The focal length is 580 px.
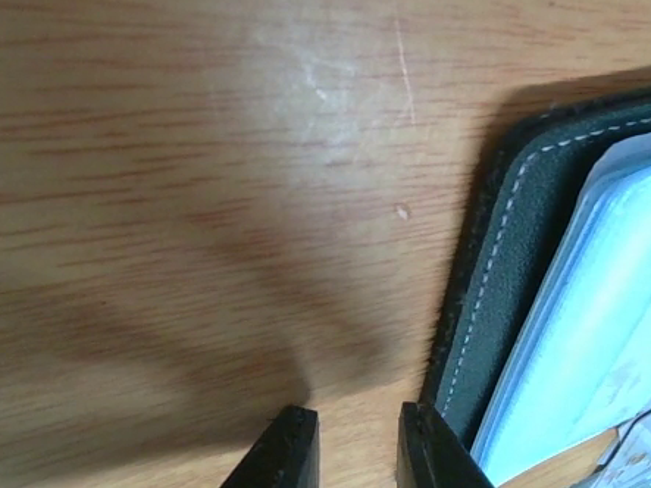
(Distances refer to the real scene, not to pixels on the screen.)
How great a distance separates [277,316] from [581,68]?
1.98 inches

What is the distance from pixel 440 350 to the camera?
3.90 inches

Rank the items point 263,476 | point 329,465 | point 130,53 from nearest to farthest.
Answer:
point 130,53, point 263,476, point 329,465

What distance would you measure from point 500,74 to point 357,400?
2.46 inches

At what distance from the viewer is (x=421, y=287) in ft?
0.286

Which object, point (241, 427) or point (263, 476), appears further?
point (241, 427)

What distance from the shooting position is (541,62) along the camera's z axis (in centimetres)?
6.6

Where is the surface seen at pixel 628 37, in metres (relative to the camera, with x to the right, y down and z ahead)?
(0.038, -0.026, 0.070)

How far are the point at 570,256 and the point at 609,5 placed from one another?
0.034m

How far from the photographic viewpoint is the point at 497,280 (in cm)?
8.6

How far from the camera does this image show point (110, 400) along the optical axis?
0.245 ft

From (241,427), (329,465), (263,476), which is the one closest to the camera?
(263,476)

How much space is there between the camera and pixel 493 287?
8.7cm

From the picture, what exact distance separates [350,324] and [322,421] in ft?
0.085

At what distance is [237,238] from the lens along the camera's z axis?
0.213ft

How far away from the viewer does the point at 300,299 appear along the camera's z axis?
0.252ft

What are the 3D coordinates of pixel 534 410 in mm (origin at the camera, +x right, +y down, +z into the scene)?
(43, 34, 115)

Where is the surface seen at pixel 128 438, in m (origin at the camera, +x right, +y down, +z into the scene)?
(-0.027, 0.027, 0.082)

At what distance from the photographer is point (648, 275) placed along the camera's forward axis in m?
0.096

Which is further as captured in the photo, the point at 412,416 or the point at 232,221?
the point at 412,416

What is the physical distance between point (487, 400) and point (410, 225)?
55 millimetres

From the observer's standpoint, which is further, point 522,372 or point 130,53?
point 522,372
